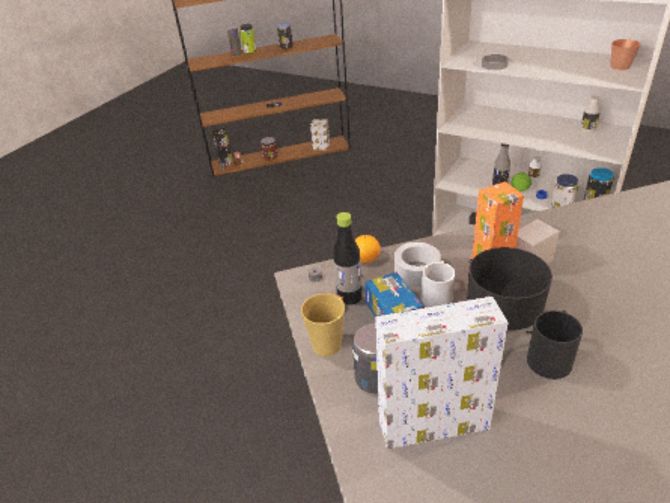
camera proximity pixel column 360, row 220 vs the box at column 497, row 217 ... the box at column 497, row 217
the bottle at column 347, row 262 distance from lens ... 1.2 metres
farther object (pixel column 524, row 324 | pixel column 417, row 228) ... pixel column 417, row 228
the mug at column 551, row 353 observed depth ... 1.1 metres
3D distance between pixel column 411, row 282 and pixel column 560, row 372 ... 0.4 metres
